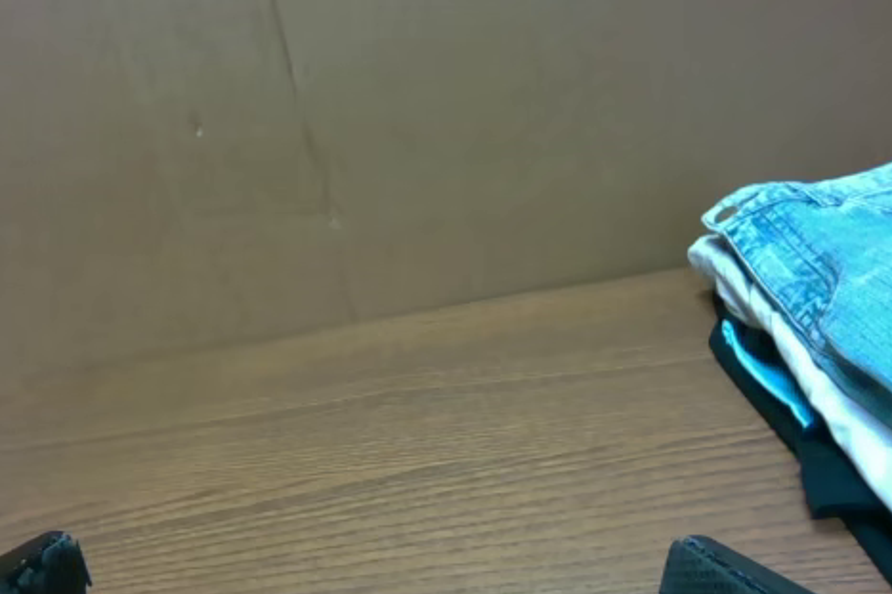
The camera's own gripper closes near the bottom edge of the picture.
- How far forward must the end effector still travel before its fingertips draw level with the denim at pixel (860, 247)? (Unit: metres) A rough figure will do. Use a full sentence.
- For the fingertips to be even with the denim at pixel (860, 247), the arm must advance 0.27 metres.
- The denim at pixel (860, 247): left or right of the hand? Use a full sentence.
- For alignment with the denim at pixel (860, 247), the direction of travel is right.
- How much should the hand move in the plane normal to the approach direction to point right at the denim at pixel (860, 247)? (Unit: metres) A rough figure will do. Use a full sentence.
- The in-plane displacement from the gripper axis to the denim at pixel (860, 247) amounts to 0.28 metres to the right and 0.03 metres down.
